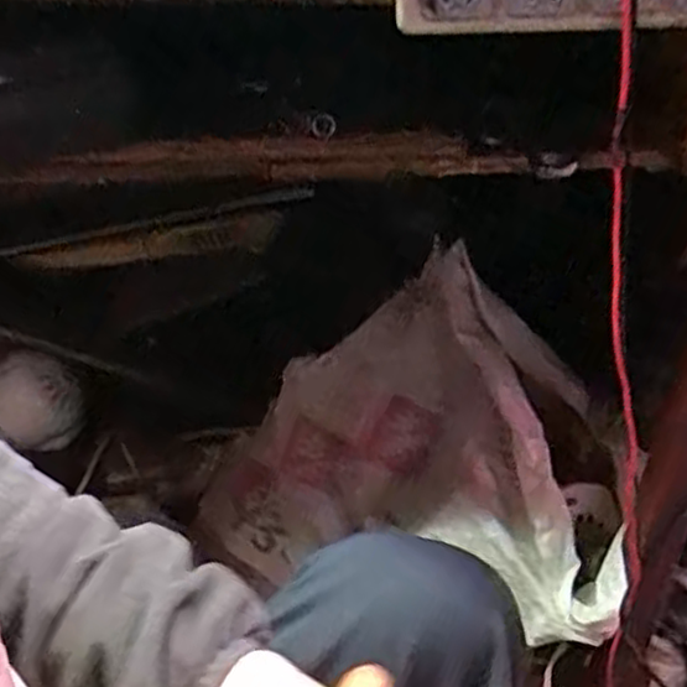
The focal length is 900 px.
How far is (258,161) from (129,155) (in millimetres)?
80

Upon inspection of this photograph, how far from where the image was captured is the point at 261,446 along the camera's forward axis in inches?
35.22

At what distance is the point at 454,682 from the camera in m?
0.42

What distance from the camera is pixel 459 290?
2.949 ft

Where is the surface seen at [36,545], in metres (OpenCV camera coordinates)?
(-0.120, 0.079, 0.351)

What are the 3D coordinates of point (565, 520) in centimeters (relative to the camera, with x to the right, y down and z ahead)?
(20.0, 15.9, 79.5)

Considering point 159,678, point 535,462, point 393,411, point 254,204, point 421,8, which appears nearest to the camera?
point 159,678

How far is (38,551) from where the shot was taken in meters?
0.35

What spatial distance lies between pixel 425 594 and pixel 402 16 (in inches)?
11.34

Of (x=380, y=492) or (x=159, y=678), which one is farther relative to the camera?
(x=380, y=492)

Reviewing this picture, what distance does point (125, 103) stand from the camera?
0.56 m

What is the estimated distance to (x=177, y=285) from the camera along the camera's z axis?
1.16 metres

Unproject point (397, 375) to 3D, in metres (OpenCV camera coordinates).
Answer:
(0.054, 0.033, 0.896)

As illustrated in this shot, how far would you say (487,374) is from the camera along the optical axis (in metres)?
0.87

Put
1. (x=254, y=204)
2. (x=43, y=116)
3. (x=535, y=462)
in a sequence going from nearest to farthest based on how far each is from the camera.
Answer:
(x=43, y=116) → (x=535, y=462) → (x=254, y=204)

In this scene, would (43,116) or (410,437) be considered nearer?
(43,116)

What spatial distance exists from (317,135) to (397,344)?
1.142ft

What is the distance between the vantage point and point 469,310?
897 millimetres

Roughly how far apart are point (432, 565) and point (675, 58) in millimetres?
296

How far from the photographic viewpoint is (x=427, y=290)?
2.965 ft

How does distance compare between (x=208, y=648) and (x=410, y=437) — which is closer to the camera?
(x=208, y=648)

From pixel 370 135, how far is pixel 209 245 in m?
0.56

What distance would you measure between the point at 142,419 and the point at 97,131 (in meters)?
0.65
